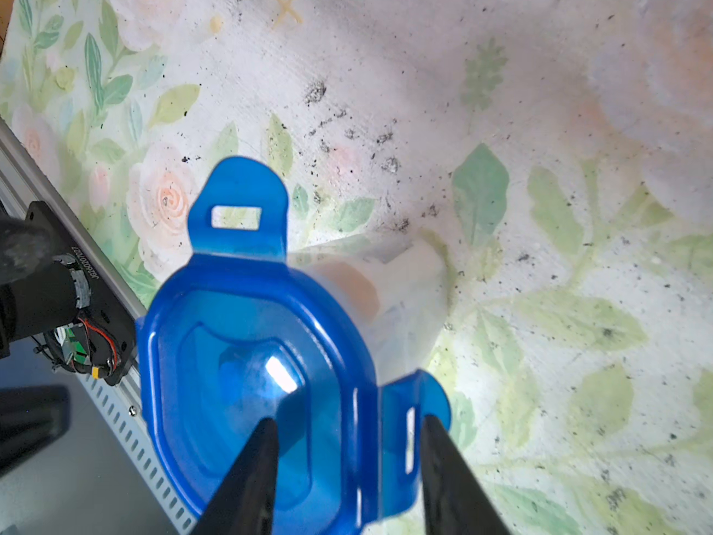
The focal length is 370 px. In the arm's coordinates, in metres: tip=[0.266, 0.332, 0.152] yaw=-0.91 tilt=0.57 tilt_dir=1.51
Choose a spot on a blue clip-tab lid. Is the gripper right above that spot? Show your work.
Blue clip-tab lid: pixel (240, 333)
Going straight down, the gripper lands at: (354, 423)
Error right in the picture ≈ -0.038 m
Error up in the picture ≈ 0.017 m
Picture right, in the arm's axes = (cos(yaw), sin(yaw)) = (cos(-0.91), sin(-0.91)) = (0.614, -0.790)
Picture up, in the arm's axes = (-sin(yaw), cos(yaw)) = (0.790, 0.614)
Move = error right · picture right + error up · picture up = -0.038 · (0.614, -0.790) + 0.017 · (0.790, 0.614) = (-0.010, 0.040) m
New position = tip + move = (0.266, 0.332) + (-0.010, 0.040) = (0.256, 0.372) m
Length of the move = √((-0.010)² + 0.040²) = 0.041 m
Lined up (within 0.02 m)? 0.041 ≥ 0.02, so no
